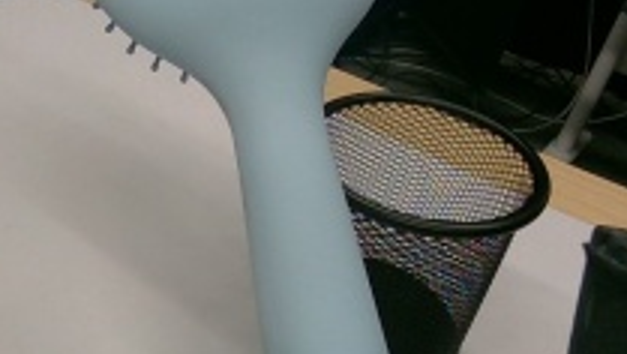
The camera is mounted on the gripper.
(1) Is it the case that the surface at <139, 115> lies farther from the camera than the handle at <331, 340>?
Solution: yes
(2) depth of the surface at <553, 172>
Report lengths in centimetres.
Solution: around 48.6 centimetres
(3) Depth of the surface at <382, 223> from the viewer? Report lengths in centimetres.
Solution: around 21.9 centimetres
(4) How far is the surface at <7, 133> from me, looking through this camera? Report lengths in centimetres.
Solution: around 37.6 centimetres
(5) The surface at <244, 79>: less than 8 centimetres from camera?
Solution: no
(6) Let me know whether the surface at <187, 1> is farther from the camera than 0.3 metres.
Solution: no
